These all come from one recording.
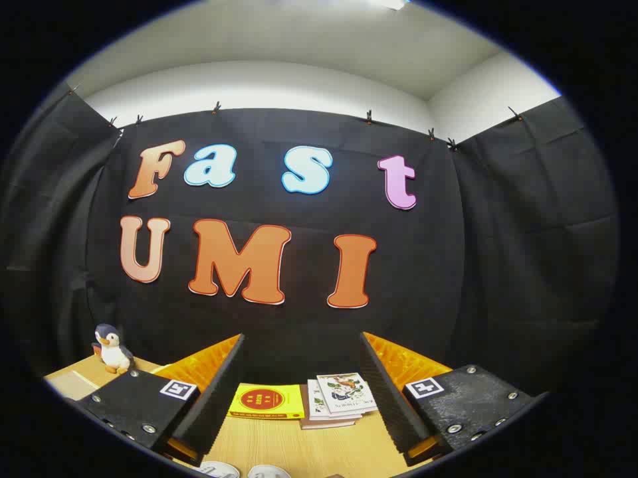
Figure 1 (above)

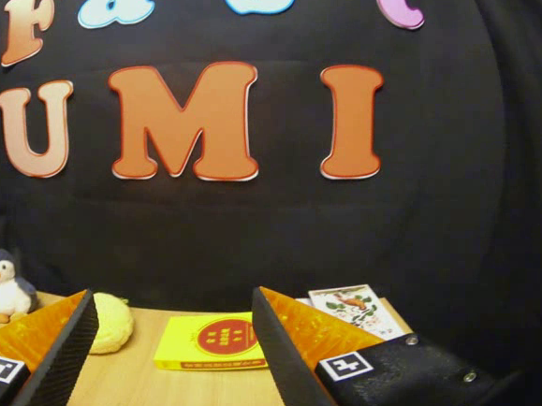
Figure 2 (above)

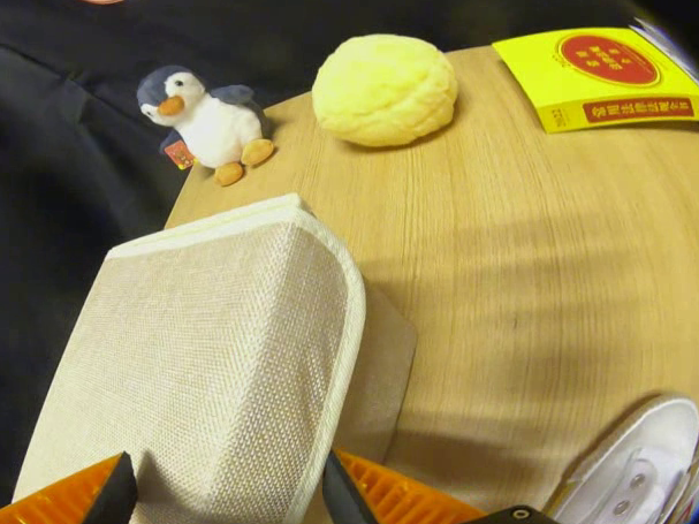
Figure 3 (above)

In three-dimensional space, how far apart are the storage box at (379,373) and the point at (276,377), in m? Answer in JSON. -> {"value_m": 0.120}
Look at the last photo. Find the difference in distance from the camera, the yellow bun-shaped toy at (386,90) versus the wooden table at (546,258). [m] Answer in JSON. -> {"value_m": 0.070}
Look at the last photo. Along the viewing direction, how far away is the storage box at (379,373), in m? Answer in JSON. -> {"value_m": 0.239}
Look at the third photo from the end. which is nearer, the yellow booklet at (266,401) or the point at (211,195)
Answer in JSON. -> {"value": "yellow booklet at (266,401)"}
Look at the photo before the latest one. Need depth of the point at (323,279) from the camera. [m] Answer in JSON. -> {"value_m": 0.804}
